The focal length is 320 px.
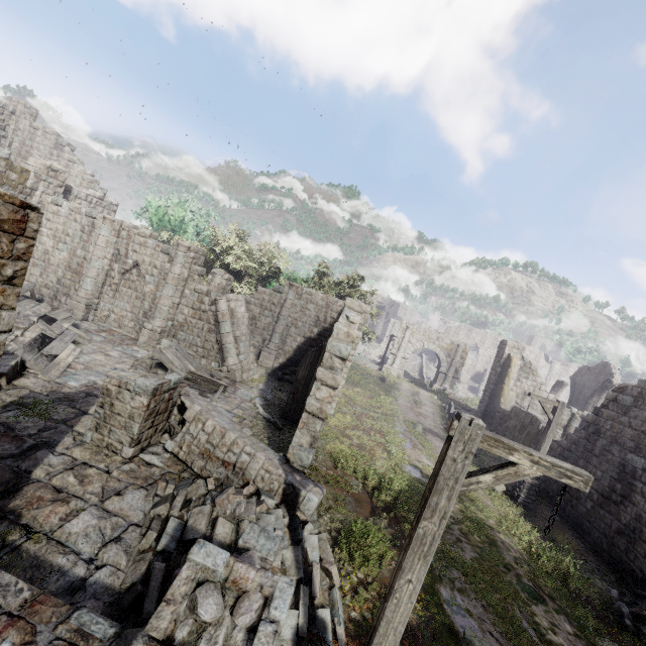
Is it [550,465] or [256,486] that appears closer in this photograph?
[550,465]

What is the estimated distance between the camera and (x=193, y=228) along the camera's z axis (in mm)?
33844

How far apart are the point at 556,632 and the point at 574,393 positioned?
3051 cm

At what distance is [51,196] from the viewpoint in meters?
19.3

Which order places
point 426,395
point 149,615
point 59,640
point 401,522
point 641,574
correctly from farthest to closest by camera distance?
point 426,395, point 641,574, point 401,522, point 149,615, point 59,640

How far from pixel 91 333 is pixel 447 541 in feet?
59.4

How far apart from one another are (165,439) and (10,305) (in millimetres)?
6698

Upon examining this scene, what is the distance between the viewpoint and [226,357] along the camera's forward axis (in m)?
17.3

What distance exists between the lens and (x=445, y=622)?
22.1 feet

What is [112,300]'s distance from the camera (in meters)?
18.7

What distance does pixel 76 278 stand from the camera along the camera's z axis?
1877 centimetres

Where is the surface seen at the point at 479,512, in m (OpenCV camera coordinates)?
(5.68, 6.84, 11.68)

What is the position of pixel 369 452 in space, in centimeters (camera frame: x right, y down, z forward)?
(201, 556, 1384)

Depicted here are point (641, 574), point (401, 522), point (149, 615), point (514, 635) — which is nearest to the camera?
point (149, 615)

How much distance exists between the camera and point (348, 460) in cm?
1181

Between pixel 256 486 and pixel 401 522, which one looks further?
pixel 401 522

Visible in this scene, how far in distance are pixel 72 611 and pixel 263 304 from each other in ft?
63.4

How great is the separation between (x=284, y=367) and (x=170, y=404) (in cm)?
1328

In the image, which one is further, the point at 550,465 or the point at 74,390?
the point at 74,390

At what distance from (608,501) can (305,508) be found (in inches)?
498

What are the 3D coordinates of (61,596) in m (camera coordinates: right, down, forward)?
(-3.95, 4.12, 4.88)

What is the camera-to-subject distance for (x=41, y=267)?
62.2 feet

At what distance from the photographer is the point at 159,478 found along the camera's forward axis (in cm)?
805
